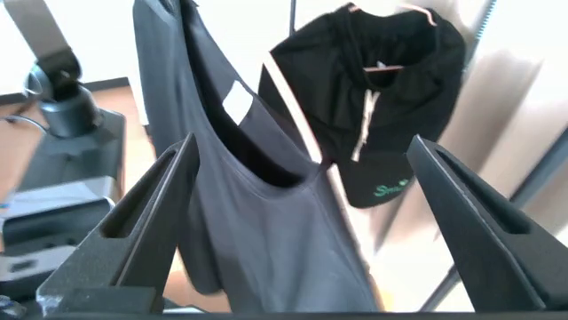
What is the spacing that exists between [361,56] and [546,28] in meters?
0.292

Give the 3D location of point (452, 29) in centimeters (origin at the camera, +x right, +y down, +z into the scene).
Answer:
(33.1, -25.5, 54.6)

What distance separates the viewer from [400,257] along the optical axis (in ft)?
3.429

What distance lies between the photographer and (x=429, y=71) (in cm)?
56.8

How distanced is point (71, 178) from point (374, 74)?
57.5 cm

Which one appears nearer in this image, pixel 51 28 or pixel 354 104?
pixel 51 28

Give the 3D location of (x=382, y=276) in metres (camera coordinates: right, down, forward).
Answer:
(0.423, 0.481, 1.198)

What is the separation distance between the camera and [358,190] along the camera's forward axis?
75.0 cm

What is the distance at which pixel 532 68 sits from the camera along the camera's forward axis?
49.8 centimetres

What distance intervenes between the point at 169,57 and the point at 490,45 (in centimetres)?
58.3

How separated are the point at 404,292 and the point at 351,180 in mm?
713

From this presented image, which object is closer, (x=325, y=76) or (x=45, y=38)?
(x=45, y=38)

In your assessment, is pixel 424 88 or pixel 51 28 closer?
pixel 51 28

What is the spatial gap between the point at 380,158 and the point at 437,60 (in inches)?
9.38

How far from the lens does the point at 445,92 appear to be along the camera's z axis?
23.93 inches

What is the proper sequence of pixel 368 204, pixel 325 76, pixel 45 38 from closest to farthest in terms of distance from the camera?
pixel 45 38 → pixel 325 76 → pixel 368 204

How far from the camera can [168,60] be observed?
30.8cm

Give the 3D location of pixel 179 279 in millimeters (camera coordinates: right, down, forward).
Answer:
(-410, 475, 1147)

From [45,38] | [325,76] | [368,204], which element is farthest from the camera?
[368,204]

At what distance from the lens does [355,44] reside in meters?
0.515

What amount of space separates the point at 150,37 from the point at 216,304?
1.039m

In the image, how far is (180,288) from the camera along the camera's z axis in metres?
1.121

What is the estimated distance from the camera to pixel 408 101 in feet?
1.951
